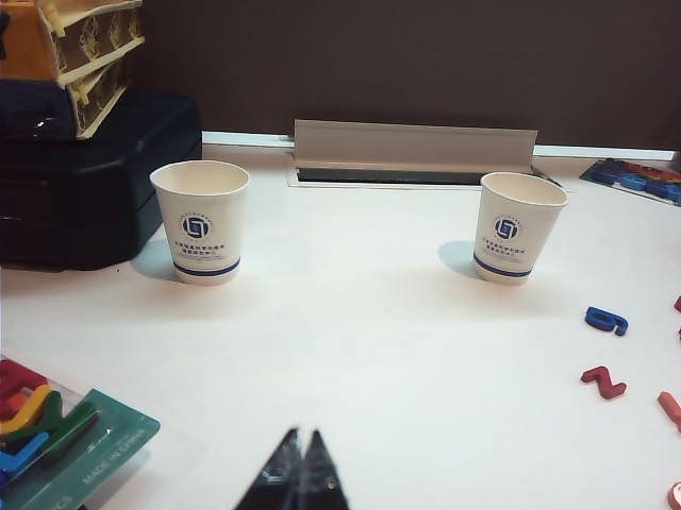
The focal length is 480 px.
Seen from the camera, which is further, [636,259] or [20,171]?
[636,259]

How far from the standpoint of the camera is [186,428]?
0.276 metres

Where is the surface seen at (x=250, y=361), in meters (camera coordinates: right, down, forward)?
(-0.067, 0.072, 0.327)

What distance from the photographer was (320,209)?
550 mm

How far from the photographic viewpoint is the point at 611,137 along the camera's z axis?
80.5 centimetres

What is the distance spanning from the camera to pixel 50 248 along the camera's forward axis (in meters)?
0.387

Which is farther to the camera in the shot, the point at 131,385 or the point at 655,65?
the point at 655,65

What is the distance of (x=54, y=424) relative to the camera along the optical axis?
0.226 metres

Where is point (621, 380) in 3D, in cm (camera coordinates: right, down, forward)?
(19.3, 8.9, 34.4)

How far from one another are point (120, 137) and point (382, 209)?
28.2 centimetres

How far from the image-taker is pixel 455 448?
0.922ft

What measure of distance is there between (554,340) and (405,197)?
282mm

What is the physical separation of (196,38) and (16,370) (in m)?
0.507

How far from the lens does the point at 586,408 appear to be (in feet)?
1.042

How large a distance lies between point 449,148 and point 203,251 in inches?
18.12

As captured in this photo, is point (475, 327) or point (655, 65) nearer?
point (475, 327)

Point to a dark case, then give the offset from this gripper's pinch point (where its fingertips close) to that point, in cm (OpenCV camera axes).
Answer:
(96,169), offset (-18.3, -10.4, 27.5)

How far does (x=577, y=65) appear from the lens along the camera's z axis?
0.726m
